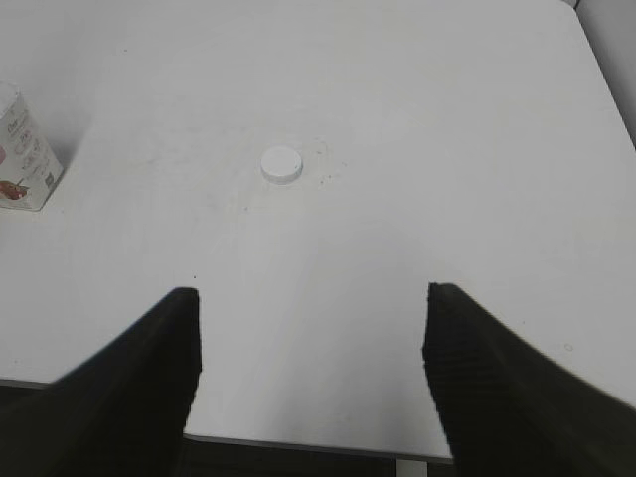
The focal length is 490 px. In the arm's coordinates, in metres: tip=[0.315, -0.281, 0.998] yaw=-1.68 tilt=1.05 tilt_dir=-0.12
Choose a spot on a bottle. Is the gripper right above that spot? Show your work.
Bottle: at (22, 155)
Going straight down, the gripper lands at: (298, 475)
Error right in the image ≈ -0.221 m
Error up in the image ≈ 0.222 m
Image right, in the arm's axes = (cos(yaw), sin(yaw)) = (cos(-1.68), sin(-1.68)) = (-0.109, -0.994)
Image up, in the arm's axes = (-sin(yaw), cos(yaw)) = (0.994, -0.109)
Move = error right × image right + error up × image up = -0.221 × (-0.109, -0.994) + 0.222 × (0.994, -0.109) = (0.245, 0.195) m
New position = tip + move = (0.315, -0.281) + (0.245, 0.195) = (0.560, -0.086) m
Distance to move = √(0.245² + 0.195²) = 0.313 m
Lined up (within 0.02 m)? 0.313 ≥ 0.02, so no
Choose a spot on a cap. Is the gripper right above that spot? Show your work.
Cap: at (281, 163)
Going straight down, the gripper lands at: (298, 475)
Error right in the image ≈ -0.019 m
Error up in the image ≈ 0.262 m
Image right, in the arm's axes = (cos(yaw), sin(yaw)) = (cos(-1.68), sin(-1.68)) = (-0.109, -0.994)
Image up, in the arm's axes = (-sin(yaw), cos(yaw)) = (0.994, -0.109)
Move = error right × image right + error up × image up = -0.019 × (-0.109, -0.994) + 0.262 × (0.994, -0.109) = (0.262, -0.010) m
New position = tip + move = (0.315, -0.281) + (0.262, -0.010) = (0.577, -0.291) m
Distance to move = √(0.262² + (-0.010)²) = 0.262 m
Lined up (within 0.02 m)? 0.262 ≥ 0.02, so no
